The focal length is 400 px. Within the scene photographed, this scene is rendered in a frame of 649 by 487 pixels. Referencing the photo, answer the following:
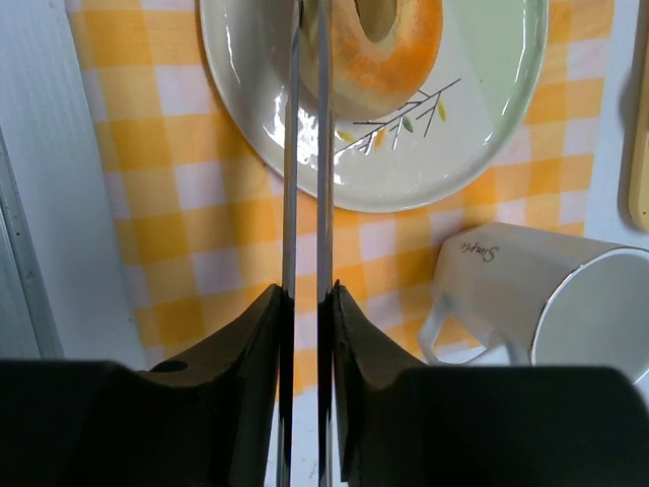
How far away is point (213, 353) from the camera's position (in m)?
0.08

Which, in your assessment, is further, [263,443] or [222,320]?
[222,320]

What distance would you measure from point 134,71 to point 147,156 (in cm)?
4.3

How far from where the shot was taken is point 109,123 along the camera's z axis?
0.20 m

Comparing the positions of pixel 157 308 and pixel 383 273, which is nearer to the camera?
pixel 157 308

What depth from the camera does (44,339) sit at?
22.5 centimetres

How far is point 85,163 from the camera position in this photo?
209 millimetres

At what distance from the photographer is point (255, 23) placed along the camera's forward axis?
210 millimetres

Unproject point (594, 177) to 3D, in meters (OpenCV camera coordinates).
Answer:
(0.207, -0.056, 0.301)

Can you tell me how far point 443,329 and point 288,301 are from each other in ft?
0.62

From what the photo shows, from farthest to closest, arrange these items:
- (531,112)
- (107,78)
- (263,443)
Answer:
(531,112)
(107,78)
(263,443)

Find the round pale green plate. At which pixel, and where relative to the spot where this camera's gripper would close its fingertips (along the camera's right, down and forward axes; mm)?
(487, 132), offset (113, -94, 111)

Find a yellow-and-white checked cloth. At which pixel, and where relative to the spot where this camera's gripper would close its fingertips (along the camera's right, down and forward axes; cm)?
(172, 203), offset (-7.9, -4.2, 7.3)

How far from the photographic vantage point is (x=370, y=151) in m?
0.24

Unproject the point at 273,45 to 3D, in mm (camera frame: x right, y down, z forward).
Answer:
(-28, -111, 215)

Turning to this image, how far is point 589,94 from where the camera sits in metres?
0.27

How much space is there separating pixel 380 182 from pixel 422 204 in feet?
0.10

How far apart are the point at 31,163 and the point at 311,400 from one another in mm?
221

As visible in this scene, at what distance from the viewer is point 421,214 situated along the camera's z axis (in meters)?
0.27

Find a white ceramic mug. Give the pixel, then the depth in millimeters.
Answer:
(507,293), 197 millimeters
